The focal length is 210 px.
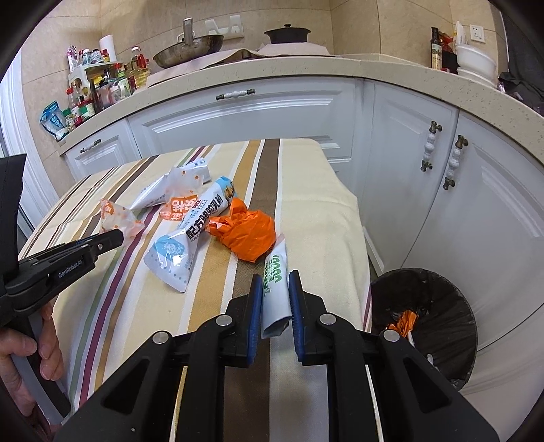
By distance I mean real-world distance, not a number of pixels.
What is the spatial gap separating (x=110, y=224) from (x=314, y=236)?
0.674 ft

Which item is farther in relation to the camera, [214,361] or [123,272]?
[123,272]

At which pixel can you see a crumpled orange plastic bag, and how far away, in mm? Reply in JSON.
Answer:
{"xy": [246, 233], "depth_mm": 161}

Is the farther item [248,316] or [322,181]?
[322,181]

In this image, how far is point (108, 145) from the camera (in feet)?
1.793

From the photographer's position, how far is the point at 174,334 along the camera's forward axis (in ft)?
0.426

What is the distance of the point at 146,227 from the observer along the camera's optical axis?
226 mm

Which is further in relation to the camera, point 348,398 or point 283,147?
point 283,147

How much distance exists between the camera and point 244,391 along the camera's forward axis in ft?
0.328

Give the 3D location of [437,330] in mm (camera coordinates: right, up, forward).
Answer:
(335, -210, 294)

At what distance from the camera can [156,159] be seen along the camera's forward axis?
405 mm

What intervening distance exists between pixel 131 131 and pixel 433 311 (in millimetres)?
1014

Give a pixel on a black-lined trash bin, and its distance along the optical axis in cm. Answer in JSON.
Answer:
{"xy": [438, 306], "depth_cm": 31.6}

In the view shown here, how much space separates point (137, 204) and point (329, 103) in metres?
0.630

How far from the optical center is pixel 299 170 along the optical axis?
0.284 m

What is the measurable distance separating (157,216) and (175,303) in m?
0.136

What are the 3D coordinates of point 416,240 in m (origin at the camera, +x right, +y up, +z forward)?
(0.379, -0.032, 0.465)

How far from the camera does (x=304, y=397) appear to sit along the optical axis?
9.4 centimetres

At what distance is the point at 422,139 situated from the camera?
0.360 metres
